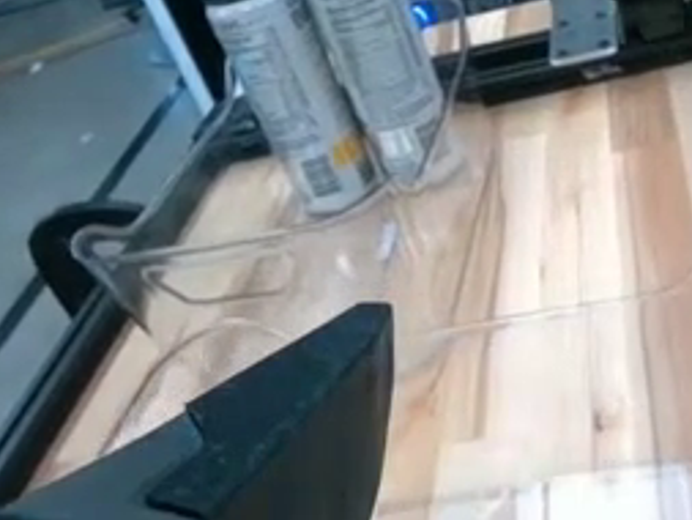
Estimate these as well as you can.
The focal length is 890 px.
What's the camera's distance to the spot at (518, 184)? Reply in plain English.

From the lens, the spot at (518, 184) is about 580 millimetres away.

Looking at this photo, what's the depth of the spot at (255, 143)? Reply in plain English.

The spot at (255, 143) appears at a camera distance of 731 millimetres.

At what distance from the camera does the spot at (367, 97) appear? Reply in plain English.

From where the picture was taken, the spot at (367, 97) is about 558 millimetres away.

